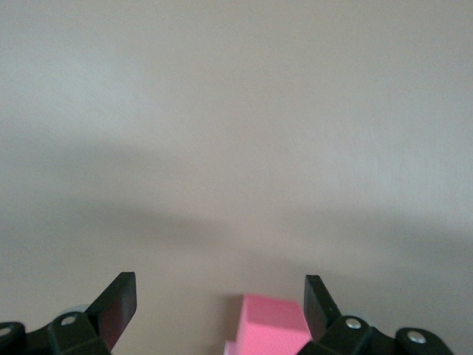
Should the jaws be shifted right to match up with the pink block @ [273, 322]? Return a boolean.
True

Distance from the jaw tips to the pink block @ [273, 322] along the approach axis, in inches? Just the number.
3.9

